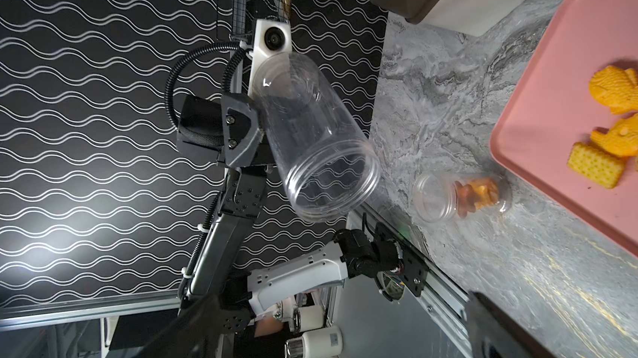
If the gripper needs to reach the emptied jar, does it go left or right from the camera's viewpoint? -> right
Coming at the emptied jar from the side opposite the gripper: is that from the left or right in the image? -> right
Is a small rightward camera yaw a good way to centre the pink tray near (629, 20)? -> yes
